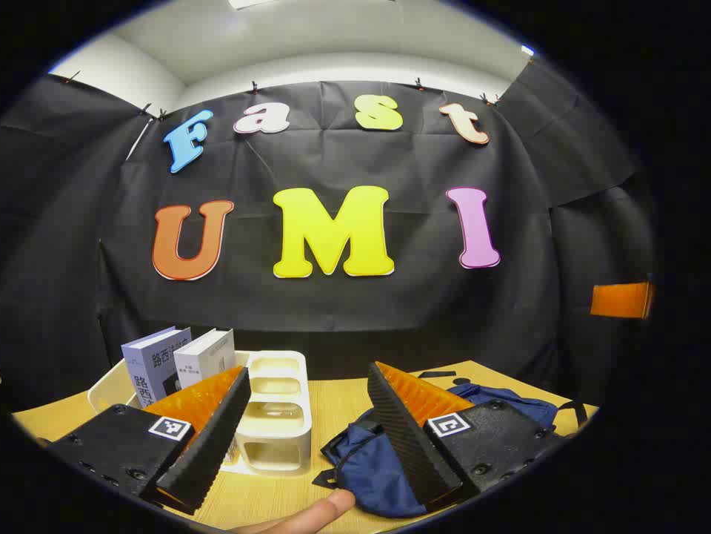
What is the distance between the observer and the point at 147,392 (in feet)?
0.521

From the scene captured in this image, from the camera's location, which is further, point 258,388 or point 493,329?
point 493,329

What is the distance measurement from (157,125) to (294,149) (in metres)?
0.819

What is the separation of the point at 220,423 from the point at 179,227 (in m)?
0.768

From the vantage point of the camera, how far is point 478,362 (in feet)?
2.168

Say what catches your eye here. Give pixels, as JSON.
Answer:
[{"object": "navy schoolbag", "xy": [379, 467]}, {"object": "white bookshelf", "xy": [278, 415]}]

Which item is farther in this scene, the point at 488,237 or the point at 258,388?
the point at 488,237

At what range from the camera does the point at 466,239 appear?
685mm

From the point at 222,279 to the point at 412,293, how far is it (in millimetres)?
559

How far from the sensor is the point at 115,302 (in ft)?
1.637

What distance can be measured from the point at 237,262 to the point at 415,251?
0.525m

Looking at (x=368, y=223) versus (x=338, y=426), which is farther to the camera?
(x=368, y=223)

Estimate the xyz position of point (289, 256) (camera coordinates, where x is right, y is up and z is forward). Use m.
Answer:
(-0.184, 0.035, 0.644)

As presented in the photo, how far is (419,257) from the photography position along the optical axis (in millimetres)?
679

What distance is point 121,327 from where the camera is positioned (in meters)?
0.499

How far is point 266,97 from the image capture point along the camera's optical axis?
0.716 metres

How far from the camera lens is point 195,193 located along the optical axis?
63.1cm

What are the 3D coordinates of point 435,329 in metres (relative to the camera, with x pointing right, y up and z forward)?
(0.258, -0.216, 0.684)
